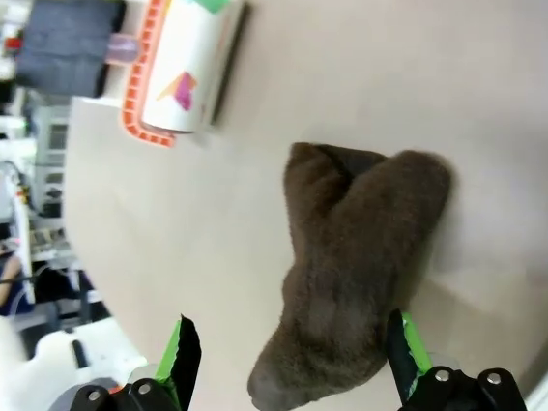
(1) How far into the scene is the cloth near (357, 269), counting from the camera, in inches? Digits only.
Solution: 6.1
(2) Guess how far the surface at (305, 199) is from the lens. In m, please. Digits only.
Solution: 0.188
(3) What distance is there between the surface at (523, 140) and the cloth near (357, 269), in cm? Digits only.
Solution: 10.1
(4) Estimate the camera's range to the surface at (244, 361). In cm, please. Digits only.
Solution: 28.0
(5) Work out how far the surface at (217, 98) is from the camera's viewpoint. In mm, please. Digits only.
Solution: 280
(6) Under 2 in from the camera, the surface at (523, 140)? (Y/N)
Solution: N
